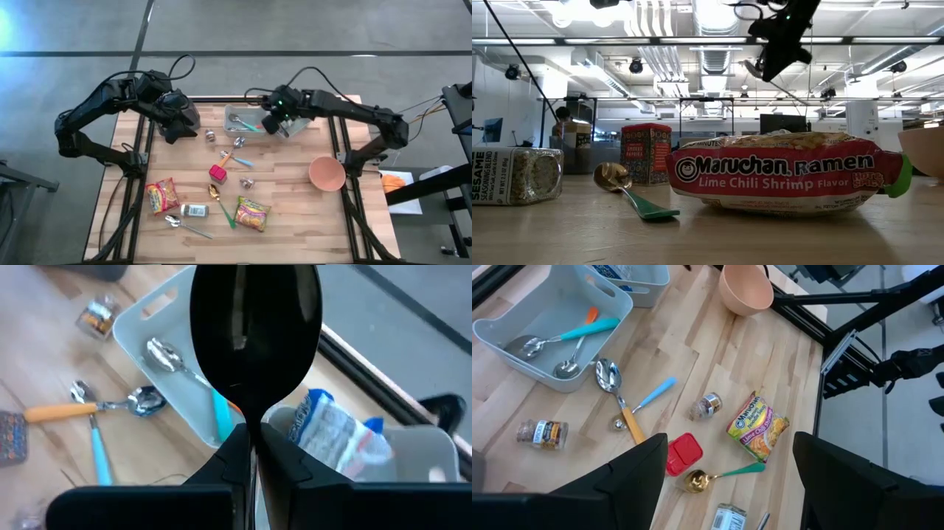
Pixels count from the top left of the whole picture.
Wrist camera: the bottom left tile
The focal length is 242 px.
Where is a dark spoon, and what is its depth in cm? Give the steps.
Position in the image: (253, 331)
Opposite edges: (194, 348), (316, 348)
Size in pixels = 316 - 194 = 122 px
Actual size ~ 4.5 cm
Depth = focal length * actual size / size in pixels = 242 * 4.5 / 122 = 8.9 cm
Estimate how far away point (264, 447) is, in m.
0.086
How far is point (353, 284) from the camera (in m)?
1.399
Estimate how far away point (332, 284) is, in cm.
139.1
